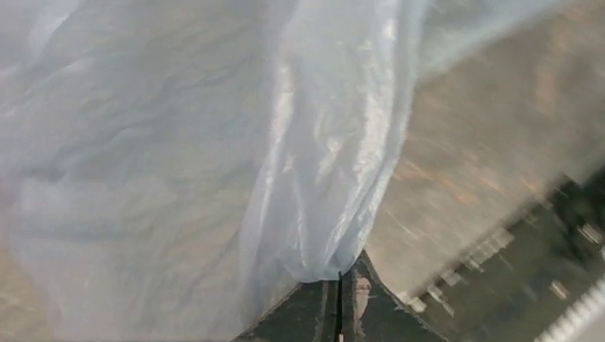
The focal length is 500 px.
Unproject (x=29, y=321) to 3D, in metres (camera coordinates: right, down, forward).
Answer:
(-0.143, 0.080, 0.274)

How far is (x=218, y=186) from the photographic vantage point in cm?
29.1

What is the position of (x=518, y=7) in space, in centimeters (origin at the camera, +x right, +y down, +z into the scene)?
(15.3, -11.6, 34.6)

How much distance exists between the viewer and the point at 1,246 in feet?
0.871

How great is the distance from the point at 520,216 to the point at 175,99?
10.44 inches

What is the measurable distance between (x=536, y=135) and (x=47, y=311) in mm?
343

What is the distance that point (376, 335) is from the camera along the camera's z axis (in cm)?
7.7

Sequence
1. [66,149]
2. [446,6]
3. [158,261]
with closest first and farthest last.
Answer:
[66,149]
[158,261]
[446,6]

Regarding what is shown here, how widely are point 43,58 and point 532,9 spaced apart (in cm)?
31.2

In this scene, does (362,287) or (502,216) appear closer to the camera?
(362,287)

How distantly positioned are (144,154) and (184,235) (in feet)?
0.167

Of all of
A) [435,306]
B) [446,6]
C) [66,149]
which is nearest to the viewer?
[66,149]

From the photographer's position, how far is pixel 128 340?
0.290 metres

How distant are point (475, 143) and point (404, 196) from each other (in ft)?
0.219

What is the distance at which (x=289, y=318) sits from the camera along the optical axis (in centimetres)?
8.8

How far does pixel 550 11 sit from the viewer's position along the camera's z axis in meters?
0.358

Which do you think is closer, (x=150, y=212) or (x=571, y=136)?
(x=150, y=212)

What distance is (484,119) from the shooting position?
351mm

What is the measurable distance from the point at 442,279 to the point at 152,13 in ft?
0.841

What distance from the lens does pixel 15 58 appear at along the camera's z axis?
251mm

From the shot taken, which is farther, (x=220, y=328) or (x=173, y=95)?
(x=220, y=328)

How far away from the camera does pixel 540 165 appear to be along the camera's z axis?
373 millimetres

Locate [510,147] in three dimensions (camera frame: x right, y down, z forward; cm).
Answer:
(15.5, -1.8, 36.2)
